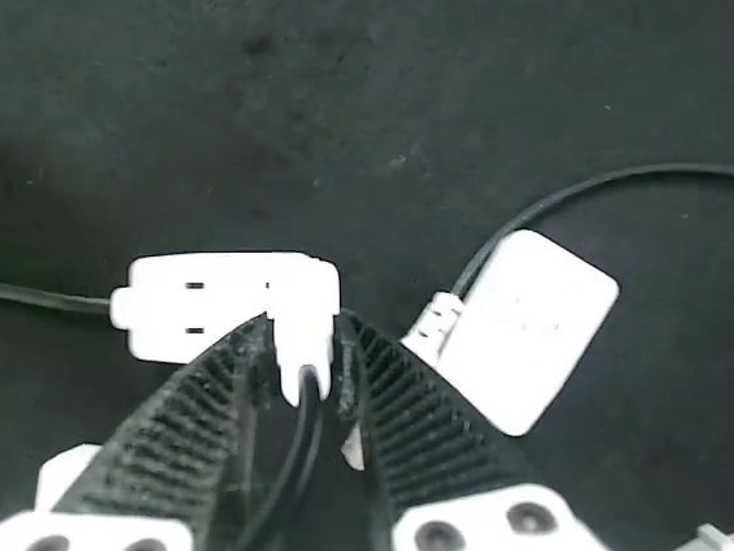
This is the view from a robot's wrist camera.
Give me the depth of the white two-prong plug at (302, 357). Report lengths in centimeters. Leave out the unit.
13.0
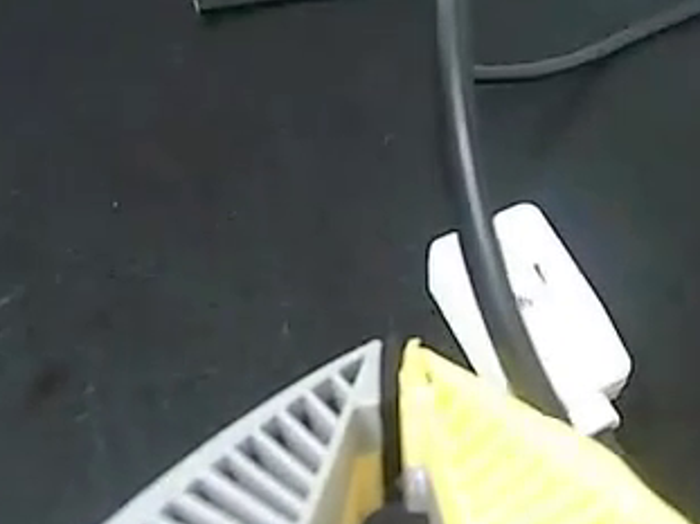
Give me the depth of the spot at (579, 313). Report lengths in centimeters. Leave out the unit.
22.9
